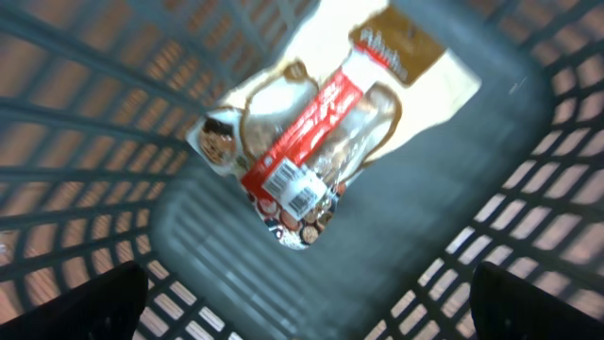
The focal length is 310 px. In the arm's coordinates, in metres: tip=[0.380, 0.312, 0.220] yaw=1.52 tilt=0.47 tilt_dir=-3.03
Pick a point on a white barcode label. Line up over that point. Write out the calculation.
White barcode label: at (294, 185)
Going straight down, the gripper lands at: (317, 212)
Offset right in the picture ≈ -0.019 m
Offset up in the picture ≈ 0.023 m
Picture right, in the arm's axes = (cos(yaw), sin(yaw)) = (cos(1.52), sin(1.52)) = (0.051, 0.999)
Picture up, in the arm's axes = (-sin(yaw), cos(yaw)) = (-0.999, 0.051)
Move = offset right × picture right + offset up × picture up = -0.019 × (0.051, 0.999) + 0.023 × (-0.999, 0.051) = (-0.024, -0.018) m
Target = tip + move = (0.380, 0.312) + (-0.024, -0.018) = (0.356, 0.294) m
Length of the move = √((-0.024)² + (-0.018)²) = 0.030 m
Lined up already (within 0.02 m)? 0.030 ≥ 0.02, so no
